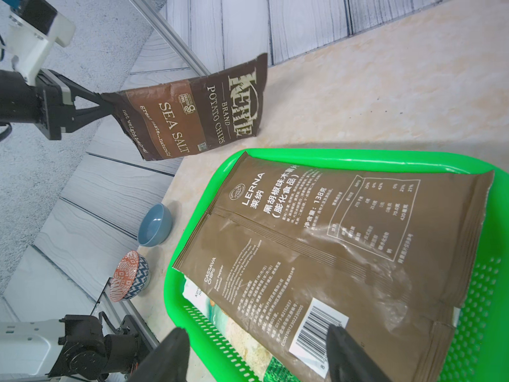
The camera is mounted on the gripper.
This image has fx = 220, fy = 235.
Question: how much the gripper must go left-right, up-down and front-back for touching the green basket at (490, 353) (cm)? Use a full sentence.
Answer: 14.1 centimetres to the right, 4.6 centimetres down and 2.0 centimetres forward to get there.

